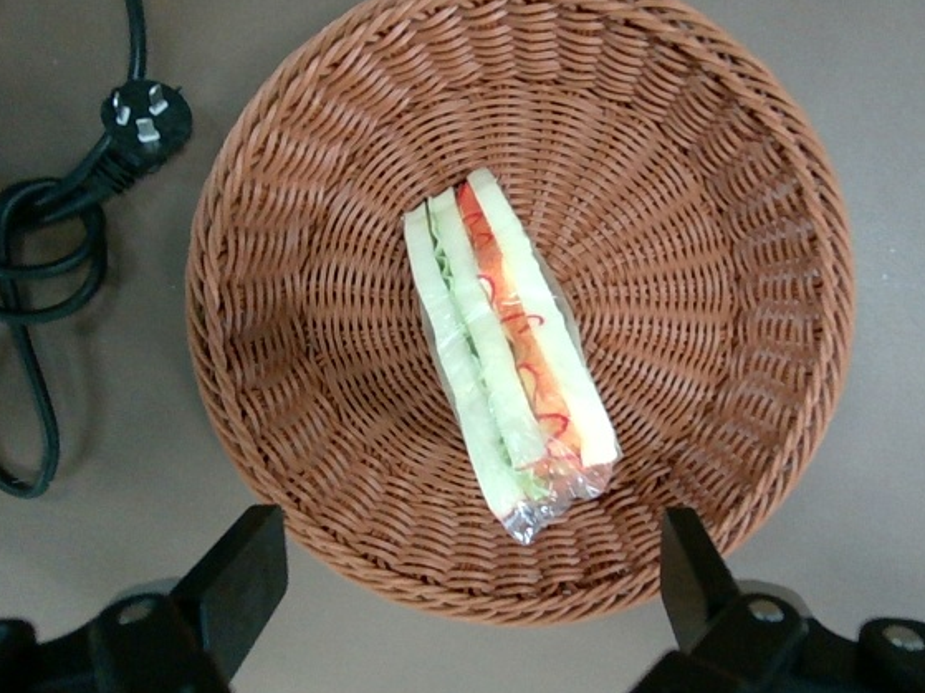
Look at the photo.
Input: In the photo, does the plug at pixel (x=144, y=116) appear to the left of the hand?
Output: yes
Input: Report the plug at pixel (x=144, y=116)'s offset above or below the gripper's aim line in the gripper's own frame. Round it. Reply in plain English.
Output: 12 cm up relative to the gripper axis.
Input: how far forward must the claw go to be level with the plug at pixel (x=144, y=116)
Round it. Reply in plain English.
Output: Approximately 15 cm.
